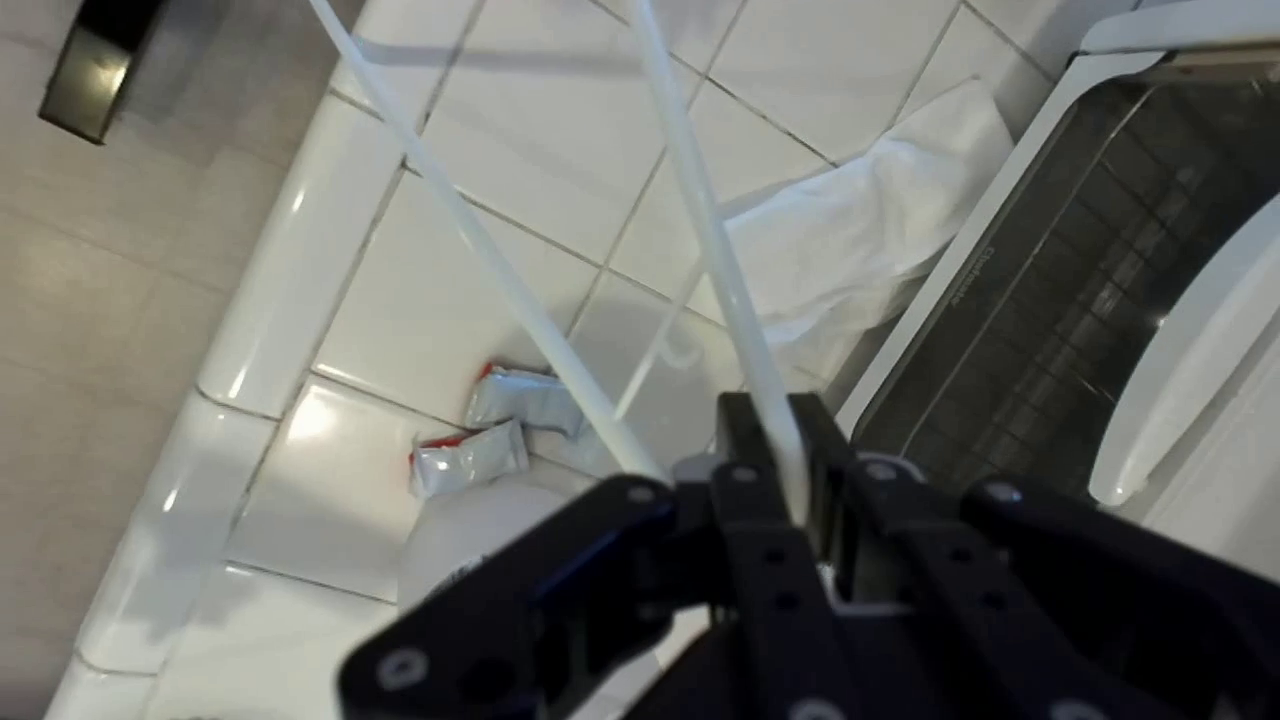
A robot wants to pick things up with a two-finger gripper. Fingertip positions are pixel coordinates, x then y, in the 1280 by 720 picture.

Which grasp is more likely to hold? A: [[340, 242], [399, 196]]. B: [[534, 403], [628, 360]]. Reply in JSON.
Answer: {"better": "B", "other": "misses"}

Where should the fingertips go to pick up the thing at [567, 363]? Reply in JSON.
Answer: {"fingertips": [[434, 230], [488, 194]]}

